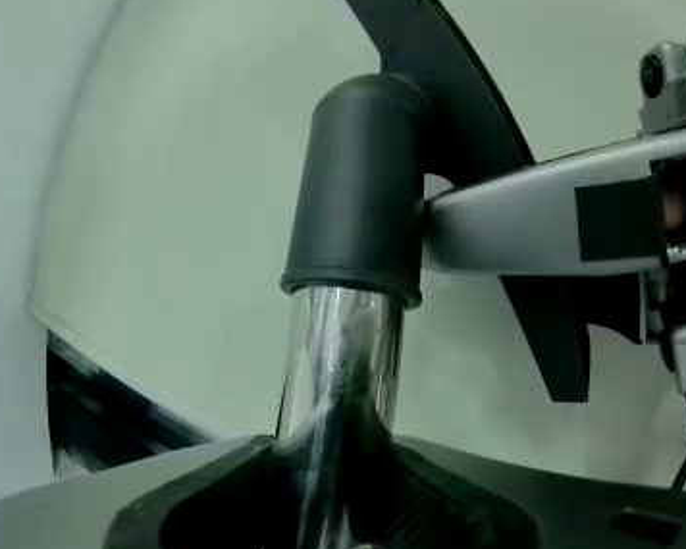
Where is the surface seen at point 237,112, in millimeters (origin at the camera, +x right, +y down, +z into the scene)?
(-75, -121, 193)

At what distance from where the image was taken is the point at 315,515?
0.219 ft

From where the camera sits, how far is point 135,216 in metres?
0.199

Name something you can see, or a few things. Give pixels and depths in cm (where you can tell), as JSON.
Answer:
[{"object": "nozzle", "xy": [413, 56]}, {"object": "chrome wand", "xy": [343, 386], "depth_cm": 7.4}, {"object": "dark grey collar", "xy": [363, 189]}]

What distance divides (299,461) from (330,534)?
0.081ft

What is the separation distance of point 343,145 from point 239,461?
4.21 inches

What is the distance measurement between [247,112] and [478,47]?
0.553ft

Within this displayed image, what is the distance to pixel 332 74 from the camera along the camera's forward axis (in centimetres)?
18.5

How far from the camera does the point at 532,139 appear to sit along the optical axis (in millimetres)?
165

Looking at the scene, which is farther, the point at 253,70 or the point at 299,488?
the point at 253,70

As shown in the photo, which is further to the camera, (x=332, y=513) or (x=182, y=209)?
(x=182, y=209)

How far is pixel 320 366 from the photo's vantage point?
0.075 metres

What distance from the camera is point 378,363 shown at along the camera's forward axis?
0.077 m

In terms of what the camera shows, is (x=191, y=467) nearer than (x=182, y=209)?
Yes

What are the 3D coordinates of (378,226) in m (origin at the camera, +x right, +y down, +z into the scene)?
(0.010, -0.014, 0.083)

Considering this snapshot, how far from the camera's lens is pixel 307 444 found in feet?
0.236

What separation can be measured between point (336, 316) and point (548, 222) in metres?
0.063

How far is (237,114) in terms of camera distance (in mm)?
193
